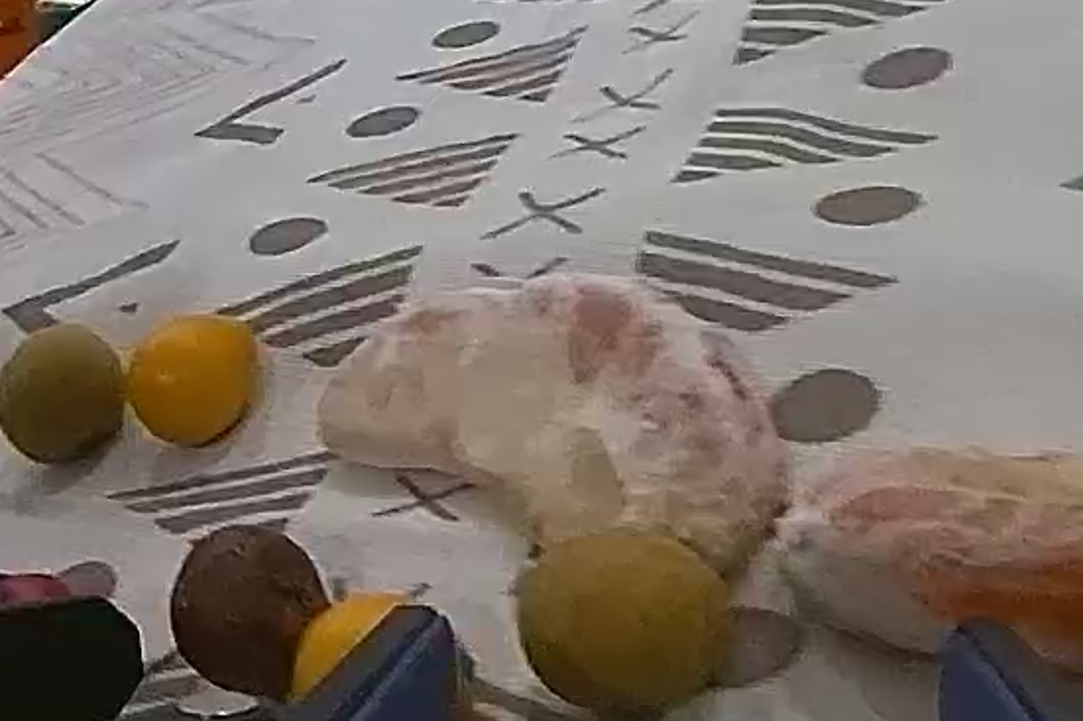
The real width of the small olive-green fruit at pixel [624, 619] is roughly 3 centimetres.
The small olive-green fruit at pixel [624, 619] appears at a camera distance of 18 centimetres.
